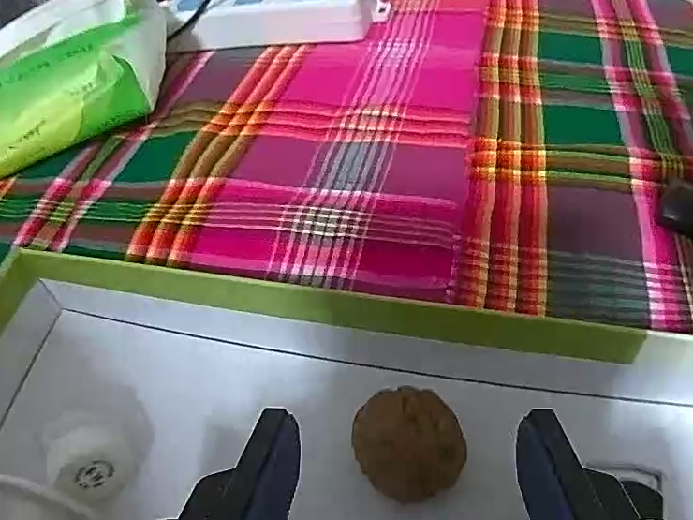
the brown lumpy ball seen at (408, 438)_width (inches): 1.1
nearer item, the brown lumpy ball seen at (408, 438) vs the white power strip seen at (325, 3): brown lumpy ball
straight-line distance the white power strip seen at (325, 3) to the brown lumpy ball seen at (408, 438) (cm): 25.2
